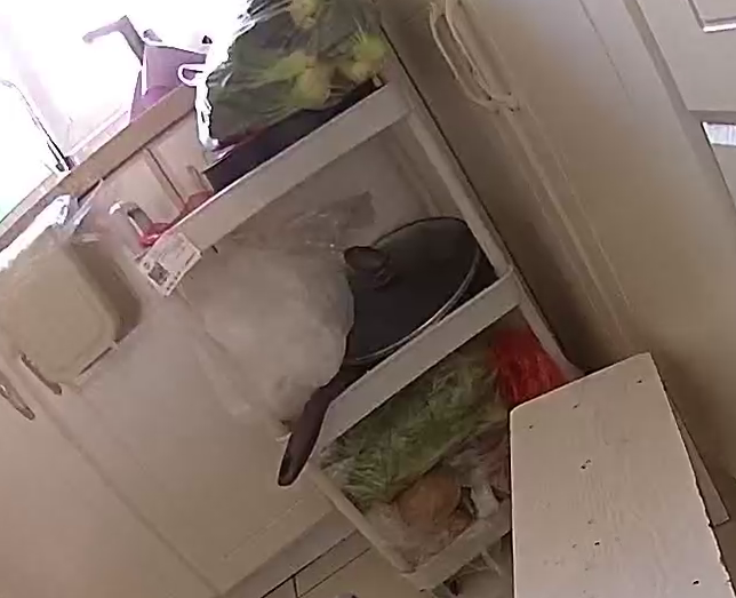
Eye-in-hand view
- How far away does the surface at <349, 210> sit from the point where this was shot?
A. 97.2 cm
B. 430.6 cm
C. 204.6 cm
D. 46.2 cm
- A
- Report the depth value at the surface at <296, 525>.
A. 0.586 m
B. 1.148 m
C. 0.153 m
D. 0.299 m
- B
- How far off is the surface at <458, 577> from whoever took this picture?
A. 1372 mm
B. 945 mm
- B
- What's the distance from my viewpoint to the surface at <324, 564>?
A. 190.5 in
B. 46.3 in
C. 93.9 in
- B
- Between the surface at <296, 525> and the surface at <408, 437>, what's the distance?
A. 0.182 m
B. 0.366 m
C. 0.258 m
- B
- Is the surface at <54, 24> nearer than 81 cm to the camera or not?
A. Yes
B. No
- B
